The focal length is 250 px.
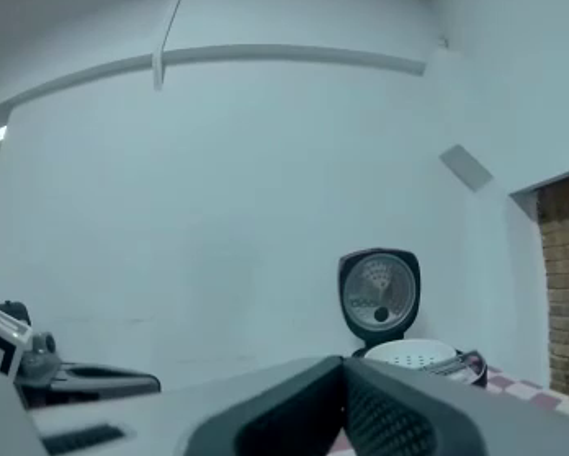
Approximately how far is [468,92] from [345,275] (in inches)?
37.88

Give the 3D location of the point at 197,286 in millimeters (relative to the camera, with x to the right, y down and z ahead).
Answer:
(-301, 195, 843)

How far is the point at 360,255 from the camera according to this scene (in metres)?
0.655

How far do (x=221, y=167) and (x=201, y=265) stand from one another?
35.1 cm

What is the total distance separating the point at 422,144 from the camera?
933mm

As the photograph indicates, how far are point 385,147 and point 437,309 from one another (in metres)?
0.695

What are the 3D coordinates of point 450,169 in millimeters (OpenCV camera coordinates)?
(708, -271, 905)

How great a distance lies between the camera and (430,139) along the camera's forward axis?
0.938m

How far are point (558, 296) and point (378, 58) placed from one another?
1.311 metres

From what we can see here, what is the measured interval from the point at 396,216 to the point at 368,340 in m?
0.485

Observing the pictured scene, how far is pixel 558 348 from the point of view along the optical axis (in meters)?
0.535

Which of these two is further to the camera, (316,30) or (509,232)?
(316,30)

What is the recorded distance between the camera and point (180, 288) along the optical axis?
84.2cm

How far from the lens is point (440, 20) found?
3.190 ft

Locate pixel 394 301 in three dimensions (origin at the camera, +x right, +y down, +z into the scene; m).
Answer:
(0.319, 0.220, 0.660)

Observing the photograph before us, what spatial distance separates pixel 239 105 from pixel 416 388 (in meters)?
1.068

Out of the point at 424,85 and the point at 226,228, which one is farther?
the point at 424,85

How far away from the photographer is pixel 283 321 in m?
0.820

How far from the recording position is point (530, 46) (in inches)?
19.39

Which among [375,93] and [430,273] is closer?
[430,273]

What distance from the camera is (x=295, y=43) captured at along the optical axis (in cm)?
94.9
